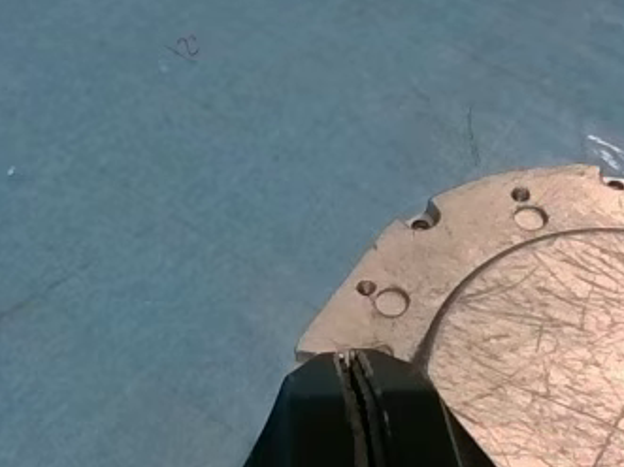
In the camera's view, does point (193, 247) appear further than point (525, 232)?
Yes

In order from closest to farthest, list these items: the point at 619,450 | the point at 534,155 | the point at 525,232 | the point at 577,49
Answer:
the point at 619,450
the point at 525,232
the point at 534,155
the point at 577,49

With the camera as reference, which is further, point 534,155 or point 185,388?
point 534,155

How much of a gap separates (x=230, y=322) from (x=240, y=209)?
0.031m

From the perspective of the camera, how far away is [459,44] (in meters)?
0.229

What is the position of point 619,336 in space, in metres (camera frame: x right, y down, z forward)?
(0.044, 0.015, 0.108)

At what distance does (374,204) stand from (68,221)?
0.071 metres

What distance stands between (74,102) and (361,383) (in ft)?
0.406

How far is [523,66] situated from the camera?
22.9cm

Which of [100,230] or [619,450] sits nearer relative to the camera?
[619,450]

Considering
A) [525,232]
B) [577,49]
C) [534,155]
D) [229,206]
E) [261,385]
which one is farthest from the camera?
[577,49]

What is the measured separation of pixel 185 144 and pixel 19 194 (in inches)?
1.62

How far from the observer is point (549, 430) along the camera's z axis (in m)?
0.100

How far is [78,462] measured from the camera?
12.6cm

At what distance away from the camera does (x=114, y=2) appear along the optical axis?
0.690 ft

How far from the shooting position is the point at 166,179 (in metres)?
0.172

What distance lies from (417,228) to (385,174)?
6.3 cm

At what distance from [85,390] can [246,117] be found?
85mm

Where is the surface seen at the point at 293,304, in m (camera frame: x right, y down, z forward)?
(-0.004, 0.015, 0.157)

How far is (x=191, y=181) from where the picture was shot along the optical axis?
17.3cm

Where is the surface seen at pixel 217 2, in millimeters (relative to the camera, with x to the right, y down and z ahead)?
(-28, -68, 220)

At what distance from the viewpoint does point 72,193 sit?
0.539 ft

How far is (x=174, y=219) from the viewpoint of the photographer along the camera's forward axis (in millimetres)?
165
